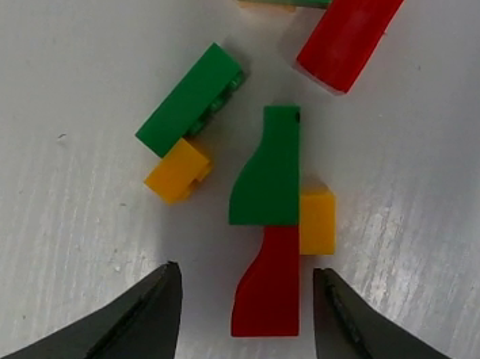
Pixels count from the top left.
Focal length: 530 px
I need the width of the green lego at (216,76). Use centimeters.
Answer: around 1.3 cm
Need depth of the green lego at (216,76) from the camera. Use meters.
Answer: around 0.137 m
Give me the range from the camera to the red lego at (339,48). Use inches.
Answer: around 5.3 in
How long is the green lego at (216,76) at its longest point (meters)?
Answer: around 0.032 m
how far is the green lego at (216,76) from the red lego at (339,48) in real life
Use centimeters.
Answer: around 3.2 cm
